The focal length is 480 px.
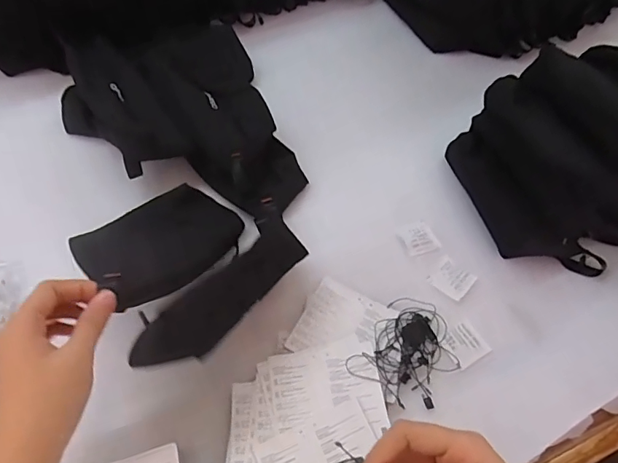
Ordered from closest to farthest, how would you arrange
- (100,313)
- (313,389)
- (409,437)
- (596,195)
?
(409,437) → (100,313) → (313,389) → (596,195)

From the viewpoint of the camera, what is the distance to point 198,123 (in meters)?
0.549

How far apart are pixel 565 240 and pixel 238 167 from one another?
1.182 feet

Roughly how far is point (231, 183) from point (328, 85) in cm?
22.2

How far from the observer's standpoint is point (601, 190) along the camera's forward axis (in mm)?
487

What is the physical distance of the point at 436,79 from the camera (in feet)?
2.139

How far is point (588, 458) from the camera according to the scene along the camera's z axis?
1.410ft

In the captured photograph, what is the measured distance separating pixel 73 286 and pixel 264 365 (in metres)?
0.186

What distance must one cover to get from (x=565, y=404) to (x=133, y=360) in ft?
1.310

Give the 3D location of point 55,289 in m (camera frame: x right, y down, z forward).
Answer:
(-0.179, 0.041, 0.338)

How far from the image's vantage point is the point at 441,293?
0.503 meters

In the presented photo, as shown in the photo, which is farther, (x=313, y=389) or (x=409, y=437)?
(x=313, y=389)

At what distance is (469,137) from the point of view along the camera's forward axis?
0.578 metres

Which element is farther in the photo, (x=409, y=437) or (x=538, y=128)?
(x=538, y=128)

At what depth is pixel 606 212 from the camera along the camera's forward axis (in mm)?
509

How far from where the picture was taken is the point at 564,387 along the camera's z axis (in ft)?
1.534

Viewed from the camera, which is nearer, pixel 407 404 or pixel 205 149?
pixel 407 404

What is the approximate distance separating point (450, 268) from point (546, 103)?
0.676 feet

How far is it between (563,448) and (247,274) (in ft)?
1.069

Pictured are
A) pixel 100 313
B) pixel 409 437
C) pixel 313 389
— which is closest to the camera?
pixel 409 437

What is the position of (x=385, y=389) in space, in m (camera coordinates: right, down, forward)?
(0.071, 0.145, 0.443)

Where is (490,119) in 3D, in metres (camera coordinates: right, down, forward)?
(0.211, -0.130, 0.559)

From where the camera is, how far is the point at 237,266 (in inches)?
16.67
